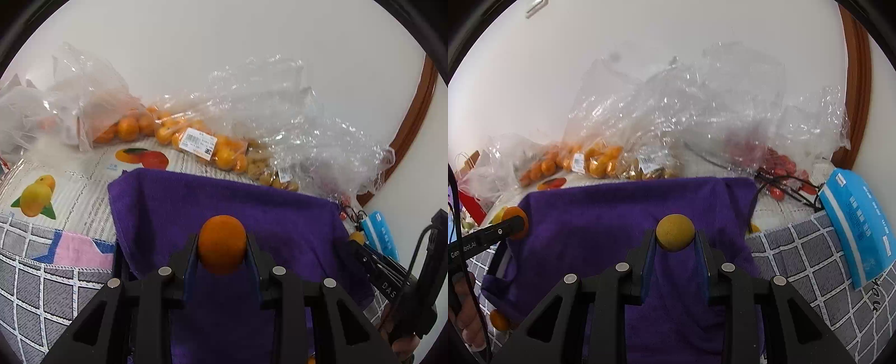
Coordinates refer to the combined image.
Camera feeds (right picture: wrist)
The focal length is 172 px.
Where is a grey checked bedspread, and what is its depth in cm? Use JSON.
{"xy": [812, 266], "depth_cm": 13.3}
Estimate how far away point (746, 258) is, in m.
0.128
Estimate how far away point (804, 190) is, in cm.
22.3
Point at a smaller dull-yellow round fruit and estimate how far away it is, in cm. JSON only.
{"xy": [675, 236], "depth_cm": 10.9}
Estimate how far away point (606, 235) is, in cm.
20.0
